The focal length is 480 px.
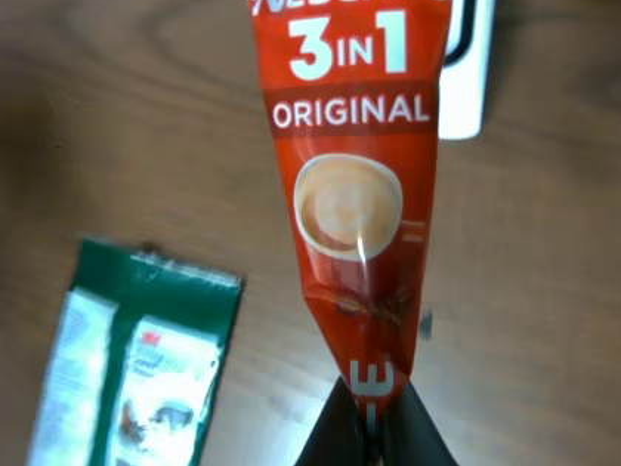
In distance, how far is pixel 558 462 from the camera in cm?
26.9

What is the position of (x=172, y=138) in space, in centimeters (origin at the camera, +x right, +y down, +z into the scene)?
(-9.9, -6.9, 36.2)

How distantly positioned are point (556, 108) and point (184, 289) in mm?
272

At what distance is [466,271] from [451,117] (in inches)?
3.86

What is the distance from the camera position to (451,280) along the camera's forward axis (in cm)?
29.3

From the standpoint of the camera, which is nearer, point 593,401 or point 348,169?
point 348,169

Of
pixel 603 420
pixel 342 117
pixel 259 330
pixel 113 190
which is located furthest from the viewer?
pixel 113 190

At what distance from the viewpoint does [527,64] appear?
0.923ft

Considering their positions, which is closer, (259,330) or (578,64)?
(578,64)

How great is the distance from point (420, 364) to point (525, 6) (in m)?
0.23

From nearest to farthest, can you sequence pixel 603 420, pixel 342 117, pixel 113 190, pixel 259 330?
pixel 342 117 → pixel 603 420 → pixel 259 330 → pixel 113 190

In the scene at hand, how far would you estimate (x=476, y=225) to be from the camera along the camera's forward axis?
28.9 centimetres

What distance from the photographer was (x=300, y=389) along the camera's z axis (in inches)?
12.73

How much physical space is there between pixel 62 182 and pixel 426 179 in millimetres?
386

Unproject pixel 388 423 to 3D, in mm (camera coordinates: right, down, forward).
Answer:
(12, 29, 71)

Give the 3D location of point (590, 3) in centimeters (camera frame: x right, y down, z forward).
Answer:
(16.8, -13.8, 27.0)

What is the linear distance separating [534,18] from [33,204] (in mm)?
390

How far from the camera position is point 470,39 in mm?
222

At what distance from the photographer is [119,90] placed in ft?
1.24

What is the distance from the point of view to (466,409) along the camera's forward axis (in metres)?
0.29

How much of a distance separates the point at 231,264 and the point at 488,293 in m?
0.17

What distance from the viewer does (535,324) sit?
0.28 metres

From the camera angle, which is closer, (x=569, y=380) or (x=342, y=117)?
(x=342, y=117)
